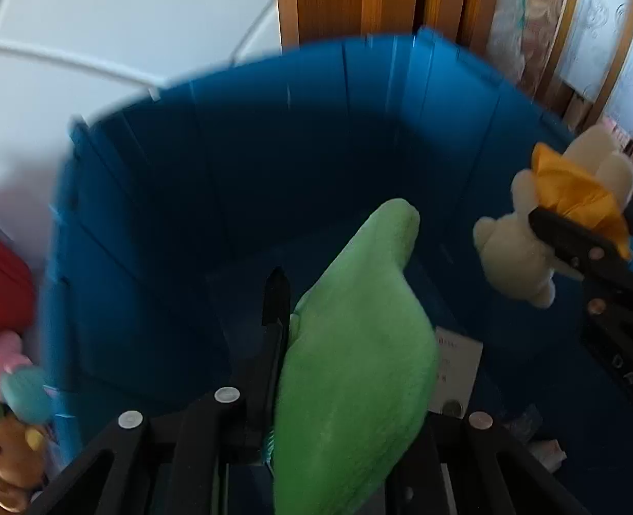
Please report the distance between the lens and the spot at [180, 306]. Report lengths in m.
~0.317 m.
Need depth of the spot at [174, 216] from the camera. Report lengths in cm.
~35.8 cm.
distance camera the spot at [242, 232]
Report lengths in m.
~0.437 m.
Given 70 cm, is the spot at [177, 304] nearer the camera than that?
Yes.
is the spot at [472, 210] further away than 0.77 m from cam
No.
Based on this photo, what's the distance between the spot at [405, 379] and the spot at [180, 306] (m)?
~0.305 m.
